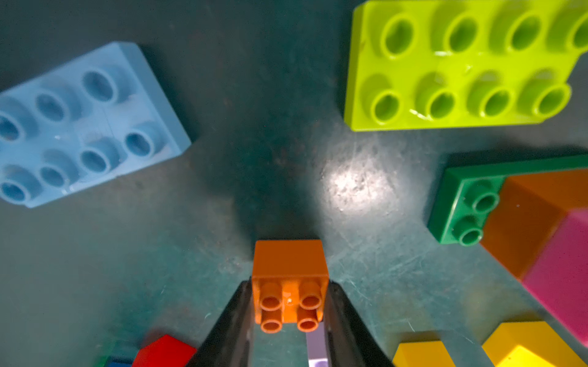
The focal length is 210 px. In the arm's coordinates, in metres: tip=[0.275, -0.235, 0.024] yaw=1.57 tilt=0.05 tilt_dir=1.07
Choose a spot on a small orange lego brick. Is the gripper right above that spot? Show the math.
Small orange lego brick: pixel (290, 269)
Spot straight below the gripper: (291, 294)
Offset right in the image ≈ -0.001 m
Offset up in the image ≈ 0.020 m
Image right, in the arm's axes = (cos(yaw), sin(yaw)) = (cos(1.57), sin(1.57)) = (0.001, 1.000)
Image up, in the arm's axes = (-sin(yaw), cos(yaw)) = (-1.000, 0.001)
Move = offset right * image right + offset up * image up = -0.001 * (0.001, 1.000) + 0.020 * (-1.000, 0.001) = (-0.020, -0.001) m
Target = tip + move = (0.275, -0.235) + (-0.020, -0.001) = (0.255, -0.236) m
Length of the move = sqrt((-0.020)^2 + (-0.001)^2) = 0.02002 m
Lined up (within 0.02 m)? 0.02002 >= 0.02, so no
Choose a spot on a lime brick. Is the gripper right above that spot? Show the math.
Lime brick: pixel (458, 66)
Spot straight below the gripper: (291, 294)
Offset right in the image ≈ 0.048 m
Offset up in the image ≈ 0.088 m
Image right, in the arm's axes = (cos(yaw), sin(yaw)) = (cos(1.57), sin(1.57)) = (0.001, 1.000)
Image up, in the arm's axes = (-sin(yaw), cos(yaw)) = (-1.000, 0.001)
Move = offset right * image right + offset up * image up = 0.048 * (0.001, 1.000) + 0.088 * (-1.000, 0.001) = (-0.088, 0.048) m
Target = tip + move = (0.275, -0.235) + (-0.088, 0.048) = (0.187, -0.187) m
Length of the move = sqrt((-0.088)^2 + 0.048^2) = 0.100 m
Lined up (within 0.02 m)? 0.100 >= 0.02, so no
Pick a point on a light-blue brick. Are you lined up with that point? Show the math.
Light-blue brick: pixel (86, 124)
Spot straight below the gripper: (291, 294)
Offset right in the image ≈ -0.061 m
Offset up in the image ≈ 0.074 m
Image right, in the arm's axes = (cos(yaw), sin(yaw)) = (cos(1.57), sin(1.57)) = (0.001, 1.000)
Image up, in the arm's axes = (-sin(yaw), cos(yaw)) = (-1.000, 0.001)
Move = offset right * image right + offset up * image up = -0.061 * (0.001, 1.000) + 0.074 * (-1.000, 0.001) = (-0.074, -0.061) m
Target = tip + move = (0.275, -0.235) + (-0.074, -0.061) = (0.201, -0.296) m
Length of the move = sqrt((-0.074)^2 + (-0.061)^2) = 0.096 m
Lined up (within 0.02 m)? 0.096 >= 0.02, so no
